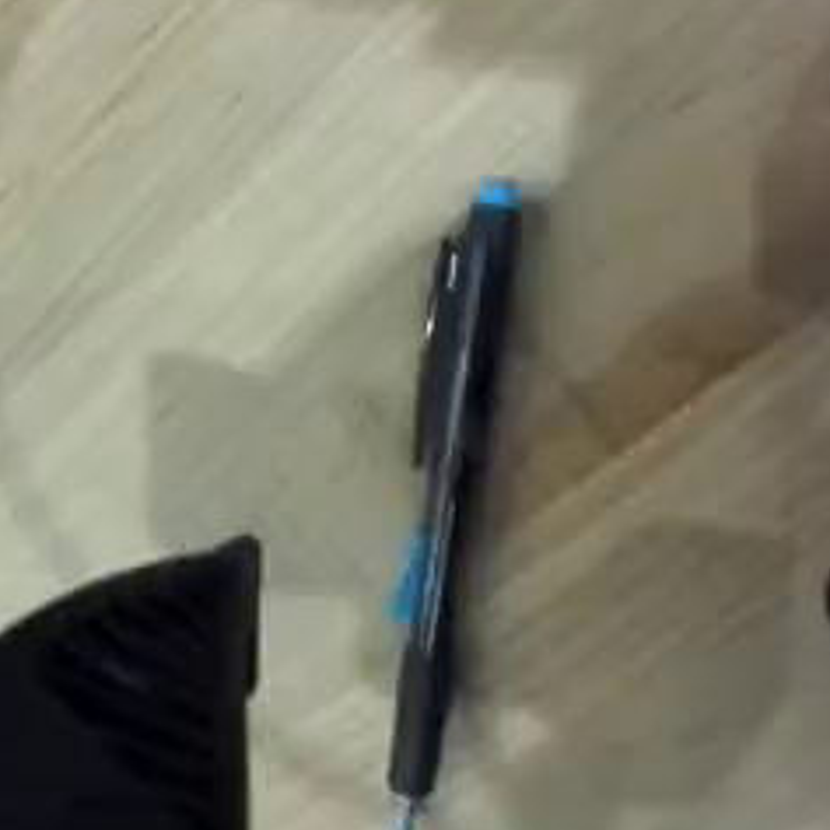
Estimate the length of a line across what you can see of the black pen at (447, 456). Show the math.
Physical span ≈ 13.1 cm
Edge pixels: (399, 799), (487, 181)
Span in the image = √((487 − 399)² + (799 − 181)²) = 624 px
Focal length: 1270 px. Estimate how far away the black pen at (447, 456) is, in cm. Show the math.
Depth = focal length × physical span / span in the image = 1270 × 13.1 / 624 = 26.7 cm
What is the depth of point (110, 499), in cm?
28.3
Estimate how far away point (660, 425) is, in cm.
25.6
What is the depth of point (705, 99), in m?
0.24
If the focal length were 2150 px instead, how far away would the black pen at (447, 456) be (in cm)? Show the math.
Depth = focal length × physical span / span in the image = 2150 × 13.1 / 624 = 45.1 cm
